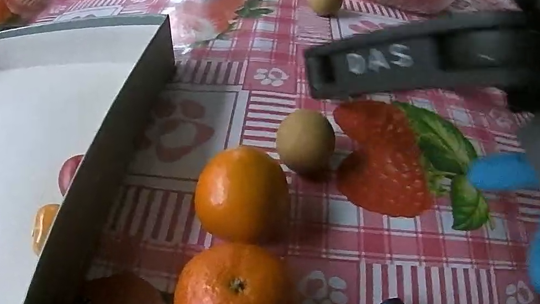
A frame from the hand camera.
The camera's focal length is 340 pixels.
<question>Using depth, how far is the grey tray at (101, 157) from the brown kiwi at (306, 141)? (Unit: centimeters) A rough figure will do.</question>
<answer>Approx. 8 centimeters</answer>
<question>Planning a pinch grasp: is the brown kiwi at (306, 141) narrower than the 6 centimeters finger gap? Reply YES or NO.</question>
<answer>YES</answer>
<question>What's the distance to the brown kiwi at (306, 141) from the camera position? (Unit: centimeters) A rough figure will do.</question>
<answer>Approx. 14 centimeters</answer>
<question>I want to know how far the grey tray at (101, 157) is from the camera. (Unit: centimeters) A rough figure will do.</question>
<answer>Approx. 13 centimeters</answer>
